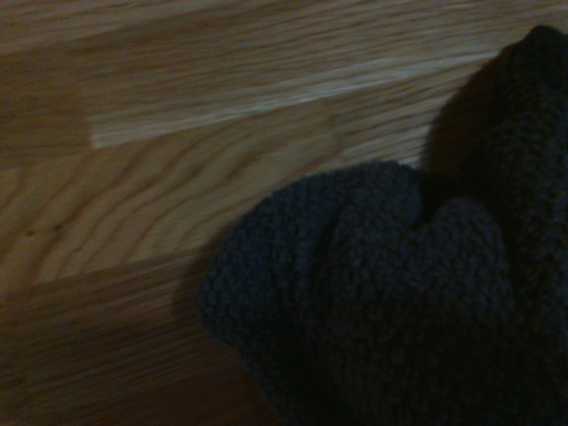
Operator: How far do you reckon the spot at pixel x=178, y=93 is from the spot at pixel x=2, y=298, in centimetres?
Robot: 10.3
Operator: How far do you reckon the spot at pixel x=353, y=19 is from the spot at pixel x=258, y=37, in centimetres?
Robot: 4.0
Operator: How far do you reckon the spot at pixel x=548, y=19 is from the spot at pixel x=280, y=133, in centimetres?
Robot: 11.9
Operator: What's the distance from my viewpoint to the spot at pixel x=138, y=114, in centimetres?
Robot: 21.5
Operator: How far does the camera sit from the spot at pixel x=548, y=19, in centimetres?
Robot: 22.2
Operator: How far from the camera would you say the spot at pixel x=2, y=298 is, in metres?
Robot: 0.205
